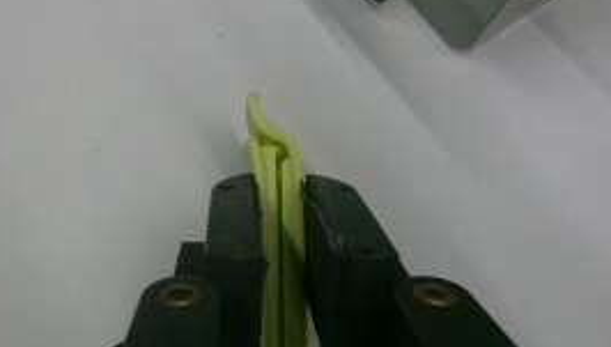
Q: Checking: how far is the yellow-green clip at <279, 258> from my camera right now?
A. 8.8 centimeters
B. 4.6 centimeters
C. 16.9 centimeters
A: A.
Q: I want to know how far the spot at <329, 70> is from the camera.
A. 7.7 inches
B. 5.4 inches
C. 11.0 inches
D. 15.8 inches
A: B.
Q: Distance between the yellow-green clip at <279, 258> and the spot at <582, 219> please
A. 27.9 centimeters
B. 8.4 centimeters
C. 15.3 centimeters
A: B.
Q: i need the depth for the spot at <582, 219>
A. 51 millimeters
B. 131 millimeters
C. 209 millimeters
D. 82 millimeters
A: B.
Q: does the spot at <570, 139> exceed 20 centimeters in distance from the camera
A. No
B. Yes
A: A.
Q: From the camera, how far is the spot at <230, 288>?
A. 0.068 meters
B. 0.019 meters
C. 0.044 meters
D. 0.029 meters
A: A.
